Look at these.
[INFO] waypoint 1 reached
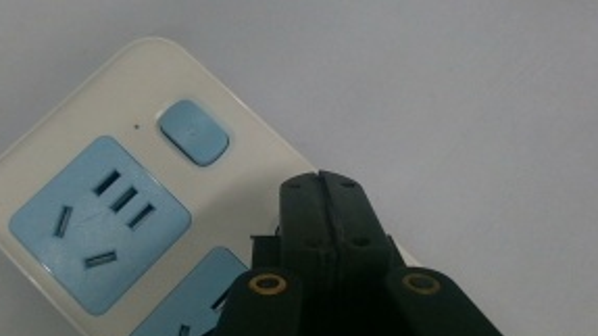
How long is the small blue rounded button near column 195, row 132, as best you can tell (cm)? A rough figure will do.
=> 2 cm
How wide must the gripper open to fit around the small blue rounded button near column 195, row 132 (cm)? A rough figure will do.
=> 1 cm
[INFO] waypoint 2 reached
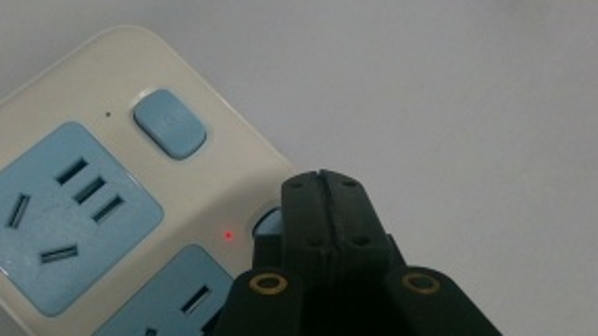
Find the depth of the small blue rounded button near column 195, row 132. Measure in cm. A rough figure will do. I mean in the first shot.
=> 12 cm
